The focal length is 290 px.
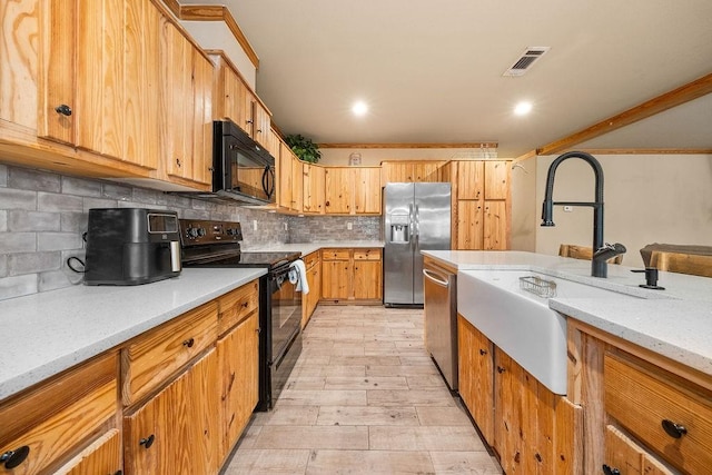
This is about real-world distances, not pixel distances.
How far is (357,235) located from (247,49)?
3184mm

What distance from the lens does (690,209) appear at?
5.87 metres

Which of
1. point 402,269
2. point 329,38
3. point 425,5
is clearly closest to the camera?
point 425,5

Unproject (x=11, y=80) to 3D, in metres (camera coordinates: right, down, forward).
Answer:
(-0.88, -0.40, 0.75)

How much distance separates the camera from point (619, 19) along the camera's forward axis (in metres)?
2.23

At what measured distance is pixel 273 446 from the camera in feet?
5.05

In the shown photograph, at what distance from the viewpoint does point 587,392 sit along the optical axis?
772mm

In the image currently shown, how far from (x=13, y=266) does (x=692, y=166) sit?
9.53 metres

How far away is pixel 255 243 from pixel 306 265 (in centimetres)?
64

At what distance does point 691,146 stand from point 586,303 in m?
7.95

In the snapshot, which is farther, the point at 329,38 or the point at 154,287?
the point at 329,38

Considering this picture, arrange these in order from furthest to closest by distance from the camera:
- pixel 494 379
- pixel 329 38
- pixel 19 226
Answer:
pixel 329 38 > pixel 494 379 > pixel 19 226

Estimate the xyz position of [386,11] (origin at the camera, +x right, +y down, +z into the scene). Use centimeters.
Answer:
(22, -163, 211)

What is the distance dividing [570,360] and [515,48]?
2.75 m

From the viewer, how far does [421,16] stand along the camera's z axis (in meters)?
2.16

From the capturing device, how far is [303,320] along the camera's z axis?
3.08 meters

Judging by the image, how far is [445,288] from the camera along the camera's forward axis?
6.42 ft

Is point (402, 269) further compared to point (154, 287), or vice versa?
point (402, 269)

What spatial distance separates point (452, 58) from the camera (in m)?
2.69

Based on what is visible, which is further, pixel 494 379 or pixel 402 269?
pixel 402 269

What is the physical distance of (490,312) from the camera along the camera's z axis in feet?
4.30

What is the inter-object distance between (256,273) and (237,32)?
194 cm

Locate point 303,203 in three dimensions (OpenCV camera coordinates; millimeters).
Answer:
(-770, -503, 4266)
